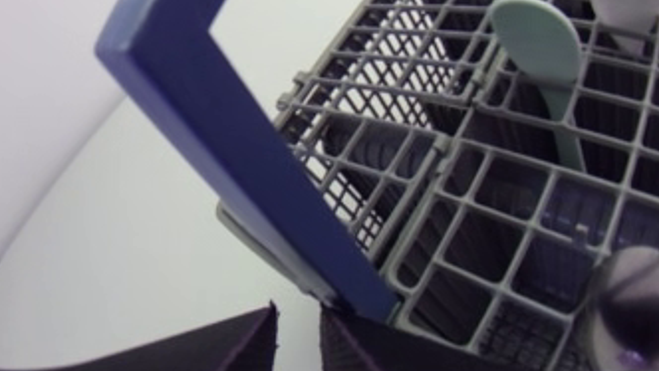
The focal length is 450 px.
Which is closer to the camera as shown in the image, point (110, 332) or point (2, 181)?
point (110, 332)

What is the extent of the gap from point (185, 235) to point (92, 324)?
0.437 feet

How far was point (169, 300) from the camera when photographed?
32.7 centimetres

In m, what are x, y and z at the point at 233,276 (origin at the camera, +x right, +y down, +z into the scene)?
(-0.068, 0.065, 0.309)

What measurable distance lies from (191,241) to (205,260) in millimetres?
30

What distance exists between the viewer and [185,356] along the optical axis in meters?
0.06

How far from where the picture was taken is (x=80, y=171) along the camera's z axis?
54.3 cm

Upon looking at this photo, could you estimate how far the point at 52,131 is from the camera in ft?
1.82

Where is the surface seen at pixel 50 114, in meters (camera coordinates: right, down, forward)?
(-0.390, -0.104, 0.541)

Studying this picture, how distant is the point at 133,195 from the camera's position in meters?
0.43

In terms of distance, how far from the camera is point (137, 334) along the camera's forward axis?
32.7 centimetres

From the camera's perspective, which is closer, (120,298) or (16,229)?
(120,298)

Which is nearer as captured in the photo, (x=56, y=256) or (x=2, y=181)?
(x=56, y=256)

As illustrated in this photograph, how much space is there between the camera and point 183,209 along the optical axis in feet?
1.24

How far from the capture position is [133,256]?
0.38 metres

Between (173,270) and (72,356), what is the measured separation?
0.15 metres

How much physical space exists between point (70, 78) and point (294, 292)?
0.48m
